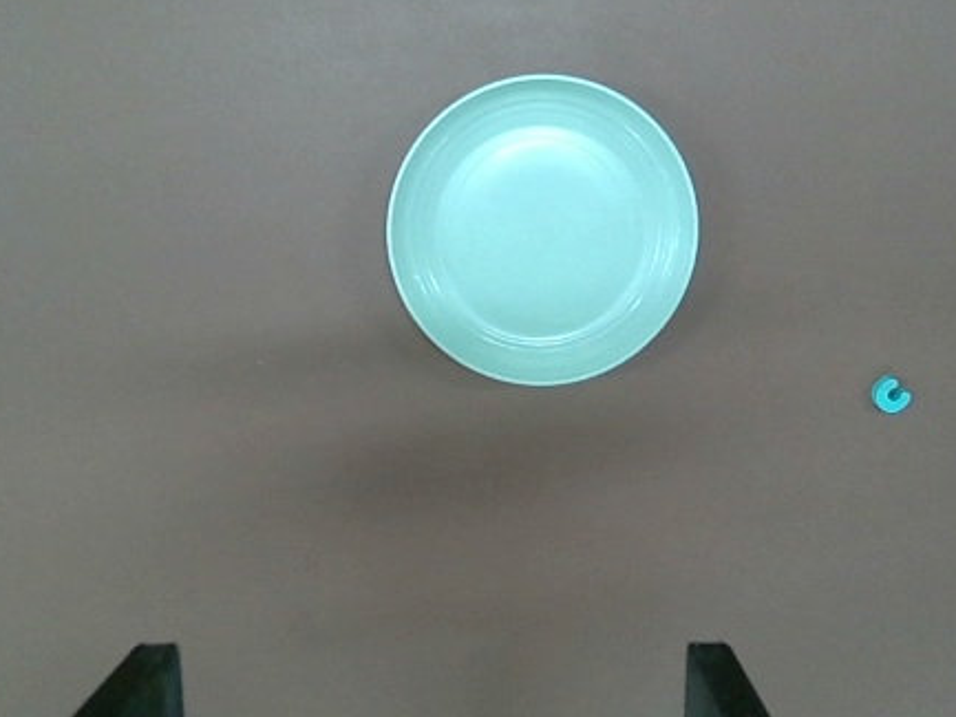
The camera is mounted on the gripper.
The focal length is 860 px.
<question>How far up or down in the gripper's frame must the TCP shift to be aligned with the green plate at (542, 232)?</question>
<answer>9.6 centimeters up</answer>
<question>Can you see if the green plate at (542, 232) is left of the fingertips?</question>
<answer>nope</answer>
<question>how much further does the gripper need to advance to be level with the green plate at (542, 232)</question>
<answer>~40.7 centimeters</answer>
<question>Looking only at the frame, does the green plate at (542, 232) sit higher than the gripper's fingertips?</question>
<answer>yep</answer>
